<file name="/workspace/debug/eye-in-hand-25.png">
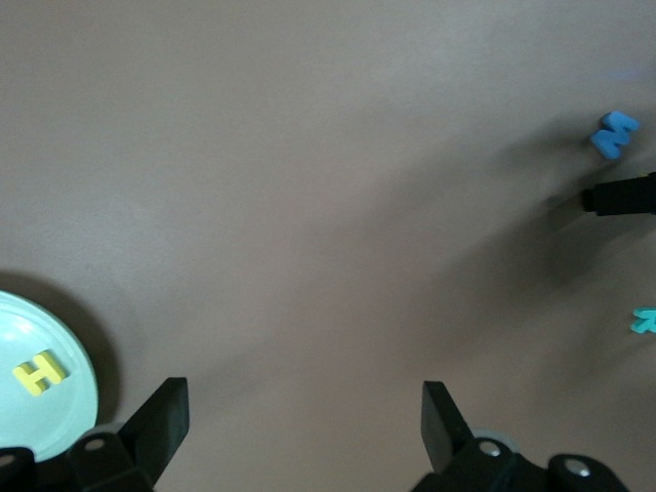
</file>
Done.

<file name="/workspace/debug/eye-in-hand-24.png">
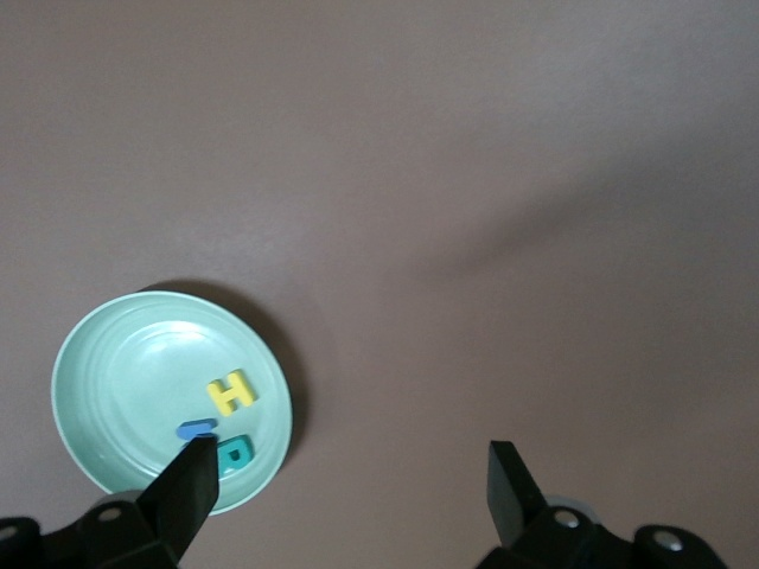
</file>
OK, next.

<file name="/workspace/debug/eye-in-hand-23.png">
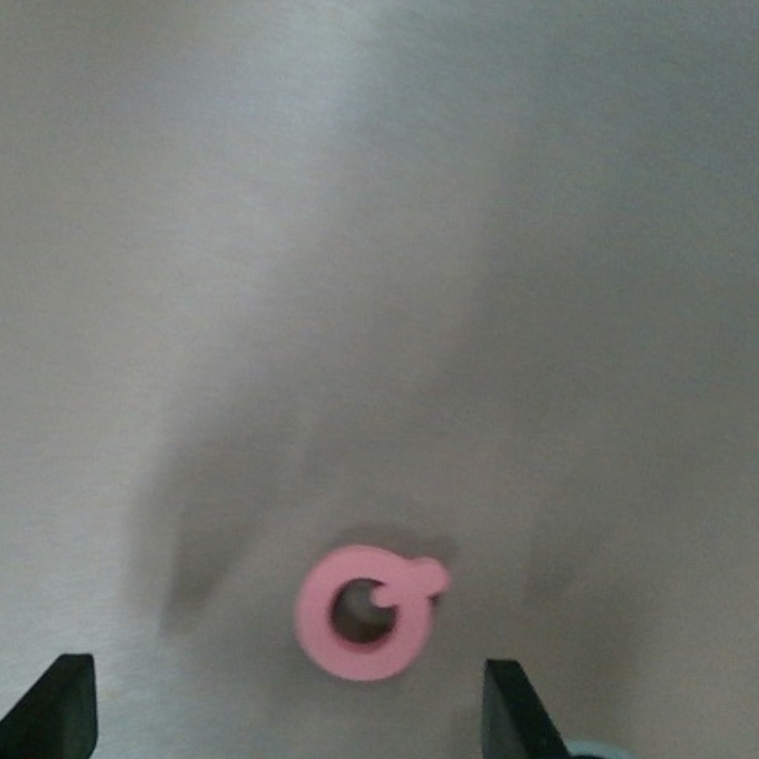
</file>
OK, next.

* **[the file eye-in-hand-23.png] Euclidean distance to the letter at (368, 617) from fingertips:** 1.1 inches
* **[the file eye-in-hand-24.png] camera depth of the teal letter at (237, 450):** 15.9 inches
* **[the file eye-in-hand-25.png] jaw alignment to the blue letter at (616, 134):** 10.9 inches right, then 6.0 inches up
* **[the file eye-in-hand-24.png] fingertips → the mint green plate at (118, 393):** 12.7 inches
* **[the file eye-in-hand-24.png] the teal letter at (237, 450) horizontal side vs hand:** Left
